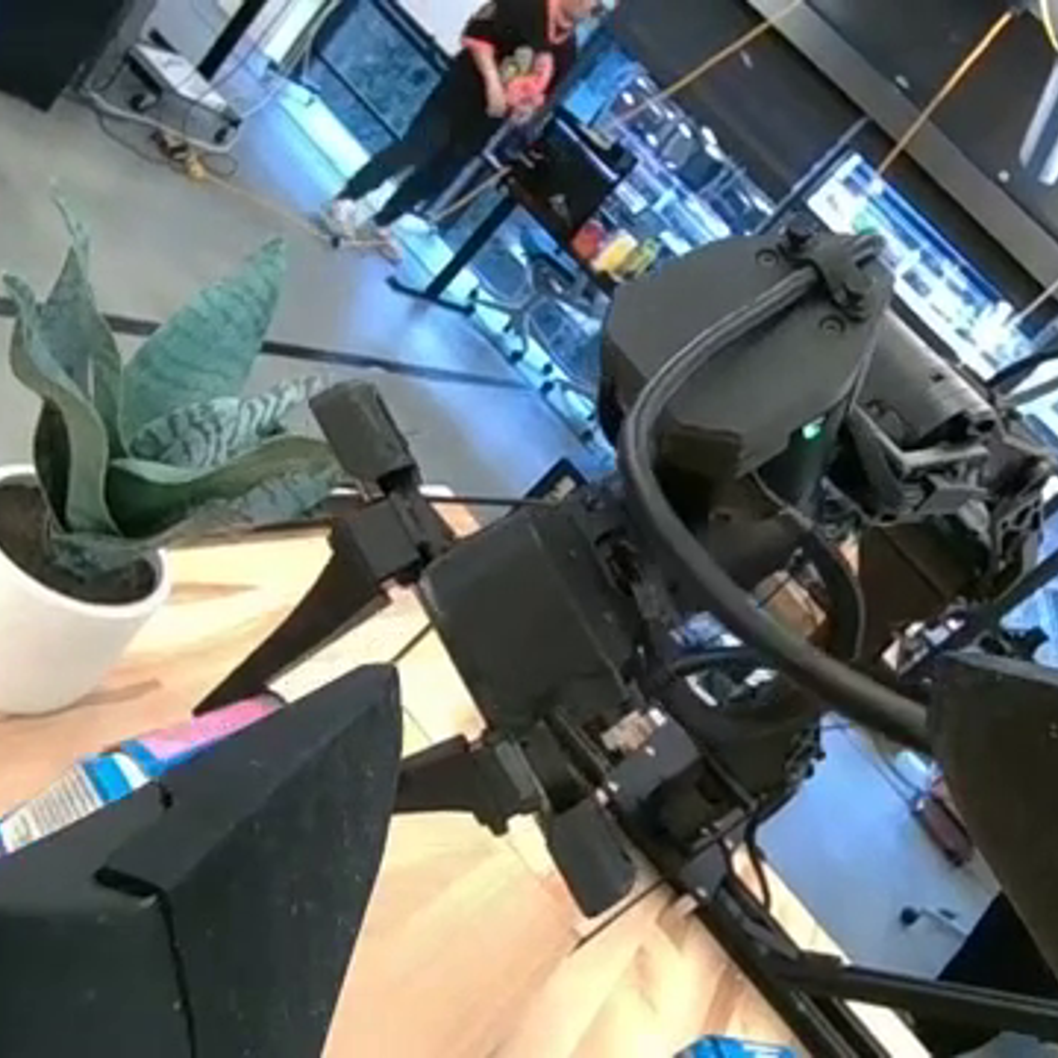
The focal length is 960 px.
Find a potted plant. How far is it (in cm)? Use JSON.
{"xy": [22, 627], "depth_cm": 41.6}
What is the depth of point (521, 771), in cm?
28.8
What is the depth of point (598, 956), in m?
0.634
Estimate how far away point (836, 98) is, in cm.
420.4
